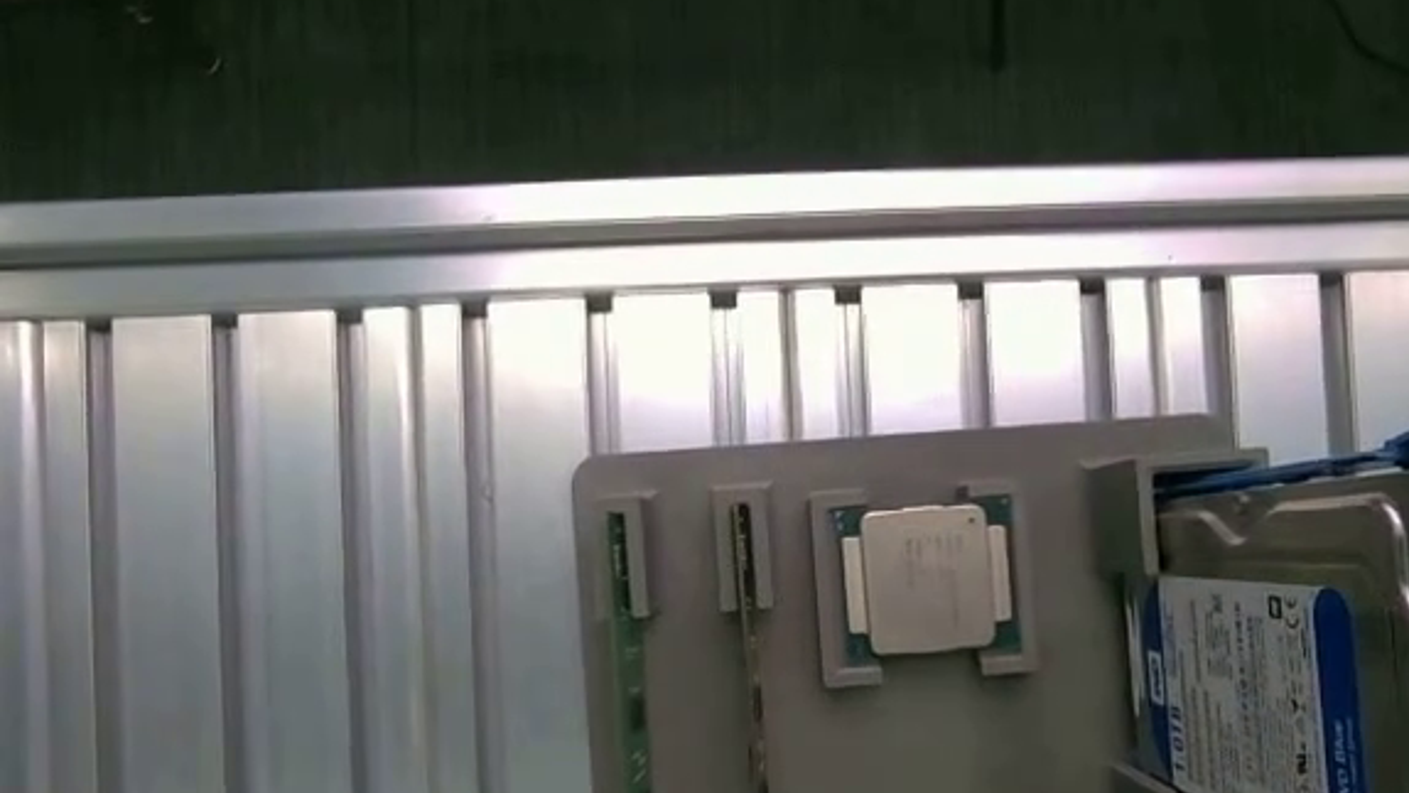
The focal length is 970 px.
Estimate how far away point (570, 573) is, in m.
0.30
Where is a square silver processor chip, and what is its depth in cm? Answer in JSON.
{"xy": [924, 553], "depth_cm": 28.7}
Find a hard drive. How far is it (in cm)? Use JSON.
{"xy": [1343, 725], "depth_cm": 19.0}
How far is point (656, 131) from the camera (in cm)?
115.9
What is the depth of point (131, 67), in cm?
113.5
